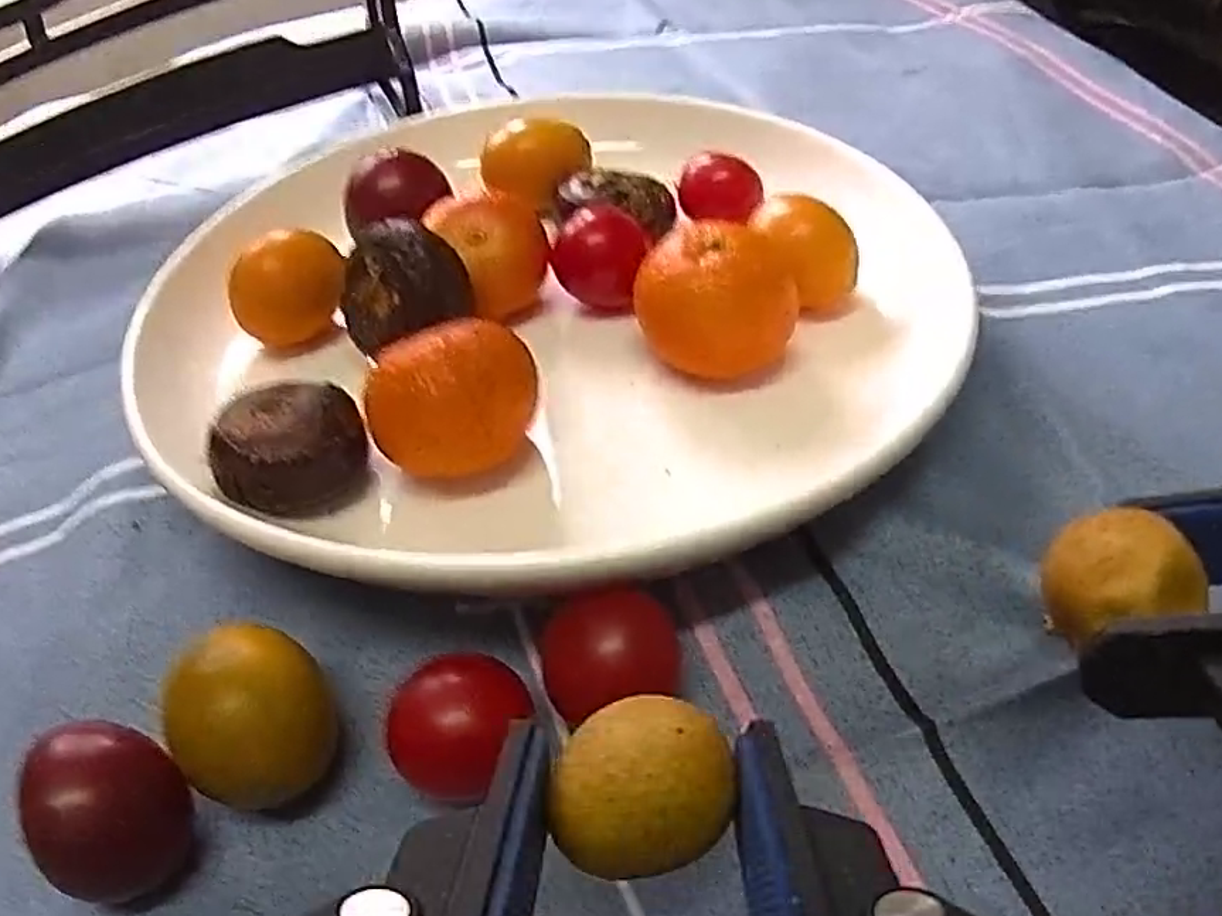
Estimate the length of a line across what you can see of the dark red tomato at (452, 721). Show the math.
Actual size: about 3.0 cm
Edge pixels: (414, 786), (490, 657)
Size in the image = sqrt((490 - 414)^2 + (786 - 657)^2) = 150 px
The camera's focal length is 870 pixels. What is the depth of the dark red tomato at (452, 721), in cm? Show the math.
Distance from the camera = focal length * actual size / size in the image = 870 * 3.0 / 150 = 17.4 cm
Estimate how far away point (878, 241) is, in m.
0.274
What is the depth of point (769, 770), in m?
0.108
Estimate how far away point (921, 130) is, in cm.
38.2
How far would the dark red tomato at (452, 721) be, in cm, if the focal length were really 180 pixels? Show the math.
Distance from the camera = focal length * actual size / size in the image = 180 * 3.0 / 150 = 3.6 cm
